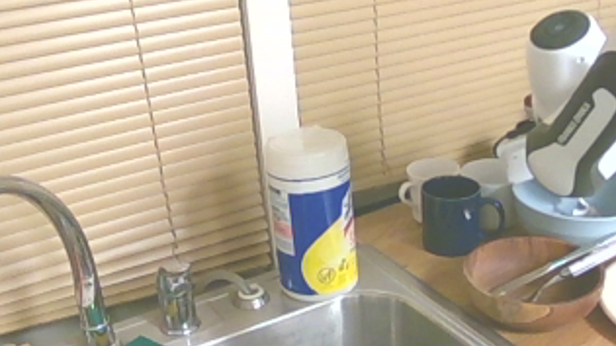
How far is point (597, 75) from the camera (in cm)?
70.2
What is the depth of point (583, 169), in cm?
80.4
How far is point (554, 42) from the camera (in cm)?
85.7
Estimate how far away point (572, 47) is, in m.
0.85
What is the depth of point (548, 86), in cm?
89.9
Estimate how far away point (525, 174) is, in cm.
104.8
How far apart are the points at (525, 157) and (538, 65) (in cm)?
16.8
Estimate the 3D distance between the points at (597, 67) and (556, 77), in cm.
18.3
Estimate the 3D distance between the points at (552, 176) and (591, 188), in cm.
4.2
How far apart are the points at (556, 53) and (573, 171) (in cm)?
13.8
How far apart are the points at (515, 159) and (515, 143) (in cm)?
2.1
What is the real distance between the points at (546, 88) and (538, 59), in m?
0.04
